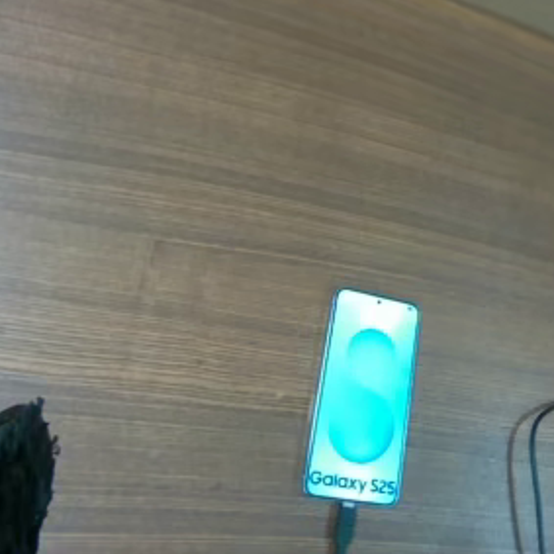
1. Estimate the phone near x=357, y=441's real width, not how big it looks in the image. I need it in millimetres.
70 mm
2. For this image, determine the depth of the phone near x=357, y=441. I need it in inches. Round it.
18 in
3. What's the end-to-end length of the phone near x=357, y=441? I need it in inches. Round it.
6 in
